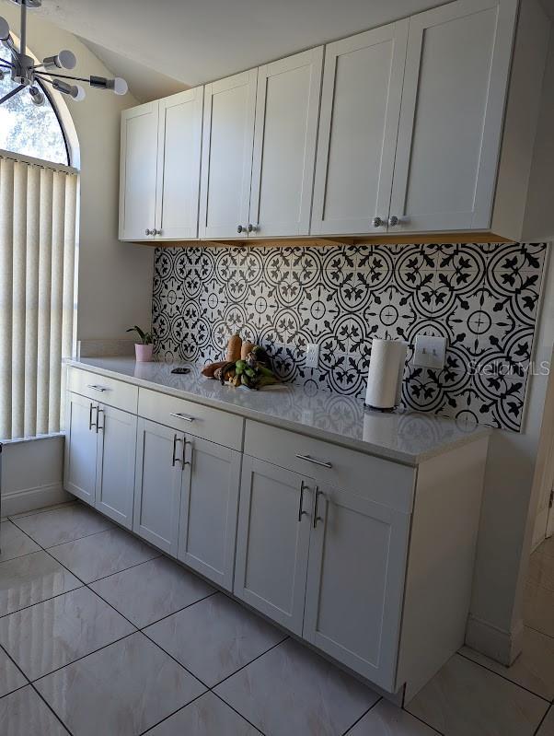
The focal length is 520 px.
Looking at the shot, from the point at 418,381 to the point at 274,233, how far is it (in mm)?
900

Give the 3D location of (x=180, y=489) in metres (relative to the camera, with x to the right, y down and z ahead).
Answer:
(-0.43, 0.55, 2.36)

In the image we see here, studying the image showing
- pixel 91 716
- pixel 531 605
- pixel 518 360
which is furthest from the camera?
pixel 531 605

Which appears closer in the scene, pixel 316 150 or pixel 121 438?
pixel 316 150

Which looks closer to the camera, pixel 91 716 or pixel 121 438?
pixel 91 716

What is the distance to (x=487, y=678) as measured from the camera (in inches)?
76.0

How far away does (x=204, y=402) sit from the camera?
2217 mm

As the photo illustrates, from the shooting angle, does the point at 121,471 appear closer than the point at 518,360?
No

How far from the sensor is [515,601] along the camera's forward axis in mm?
2025

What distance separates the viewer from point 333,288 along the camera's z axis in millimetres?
2482

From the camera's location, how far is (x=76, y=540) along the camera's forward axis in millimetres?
2697

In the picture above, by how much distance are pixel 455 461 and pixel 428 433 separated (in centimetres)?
13

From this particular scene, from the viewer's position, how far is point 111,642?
1.94 metres

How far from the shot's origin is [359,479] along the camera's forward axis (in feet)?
5.68

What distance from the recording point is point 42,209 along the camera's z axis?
288 cm

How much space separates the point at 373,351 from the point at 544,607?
4.89ft

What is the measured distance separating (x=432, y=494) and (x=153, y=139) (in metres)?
2.39

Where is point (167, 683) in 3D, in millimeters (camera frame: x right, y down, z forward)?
(-372, 1064, 1769)

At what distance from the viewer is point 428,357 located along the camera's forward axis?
2.17 metres

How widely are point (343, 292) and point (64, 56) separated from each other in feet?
4.68

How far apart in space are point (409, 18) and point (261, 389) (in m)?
1.56

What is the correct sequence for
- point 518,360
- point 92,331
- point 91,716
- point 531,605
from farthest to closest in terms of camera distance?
1. point 92,331
2. point 531,605
3. point 518,360
4. point 91,716

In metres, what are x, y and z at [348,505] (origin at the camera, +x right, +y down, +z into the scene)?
(0.24, 0.46, 1.77)
